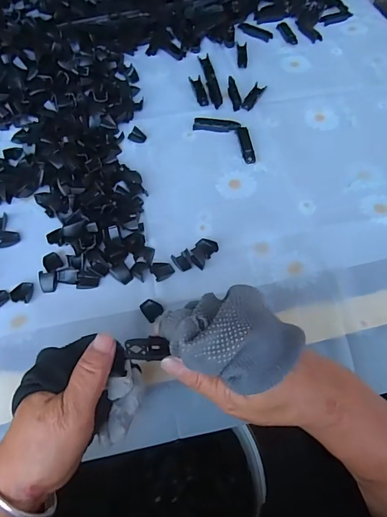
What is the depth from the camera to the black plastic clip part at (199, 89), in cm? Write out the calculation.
Edge pixels: (189, 77), (201, 106)
Physical span across the line of sight: about 4.7 cm
Span in the image = sqrt((201 - 189)^2 + (106 - 77)^2) = 31 px
Focal length: about 370 px
Distance = focal length * physical span / span in the image = 370 * 4.7 / 31 = 56.1 cm
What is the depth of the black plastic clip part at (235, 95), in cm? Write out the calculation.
Edge pixels: (228, 77), (239, 110)
Physical span across the line of sight: about 5.0 cm
Span in the image = sqrt((239 - 228)^2 + (110 - 77)^2) = 35 px
Distance = focal length * physical span / span in the image = 370 * 5.0 / 35 = 52.9 cm
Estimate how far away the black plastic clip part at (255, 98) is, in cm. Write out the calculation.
Edge pixels: (266, 86), (248, 111)
Physical span across the line of sight: about 4.5 cm
Span in the image = sqrt((266 - 248)^2 + (111 - 86)^2) = 31 px
Distance = focal length * physical span / span in the image = 370 * 4.5 / 31 = 53.7 cm
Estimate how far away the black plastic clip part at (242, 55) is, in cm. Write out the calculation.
Edge pixels: (241, 45), (242, 68)
Physical span across the line of sight: about 3.8 cm
Span in the image = sqrt((242 - 241)^2 + (68 - 45)^2) = 23 px
Distance = focal length * physical span / span in the image = 370 * 3.8 / 23 = 61.1 cm
